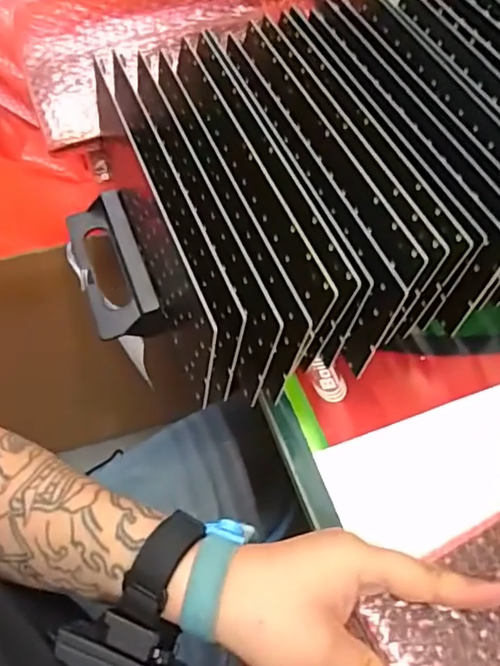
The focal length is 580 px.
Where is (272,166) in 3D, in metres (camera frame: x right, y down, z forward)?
(0.015, -0.113, 0.393)

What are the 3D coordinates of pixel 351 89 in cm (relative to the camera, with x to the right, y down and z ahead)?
(7.5, -17.9, 42.4)

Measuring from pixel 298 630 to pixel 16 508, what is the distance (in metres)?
0.174

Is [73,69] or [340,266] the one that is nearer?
[340,266]

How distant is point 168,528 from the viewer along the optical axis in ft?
1.050

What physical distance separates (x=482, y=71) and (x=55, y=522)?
1.451 feet

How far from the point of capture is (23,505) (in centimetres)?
33.5

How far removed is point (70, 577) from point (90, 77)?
0.421m

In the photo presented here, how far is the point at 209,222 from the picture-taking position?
1.233ft

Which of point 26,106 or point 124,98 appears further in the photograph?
point 26,106

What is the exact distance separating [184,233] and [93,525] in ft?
0.610

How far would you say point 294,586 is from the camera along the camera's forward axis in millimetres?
289

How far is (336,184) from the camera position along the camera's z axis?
38.1 centimetres

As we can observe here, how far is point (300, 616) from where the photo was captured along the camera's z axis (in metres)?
0.283

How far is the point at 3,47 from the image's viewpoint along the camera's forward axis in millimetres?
958

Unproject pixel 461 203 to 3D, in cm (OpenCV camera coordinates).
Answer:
(13.5, -8.3, 36.8)

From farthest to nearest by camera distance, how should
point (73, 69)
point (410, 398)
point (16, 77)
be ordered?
point (16, 77), point (73, 69), point (410, 398)

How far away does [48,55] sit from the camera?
521 millimetres

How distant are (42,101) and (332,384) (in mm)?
360

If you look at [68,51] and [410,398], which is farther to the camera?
[68,51]

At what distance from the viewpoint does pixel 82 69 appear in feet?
1.697

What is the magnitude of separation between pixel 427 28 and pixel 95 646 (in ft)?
1.646

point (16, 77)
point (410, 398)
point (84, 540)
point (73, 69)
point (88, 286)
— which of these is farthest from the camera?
point (16, 77)
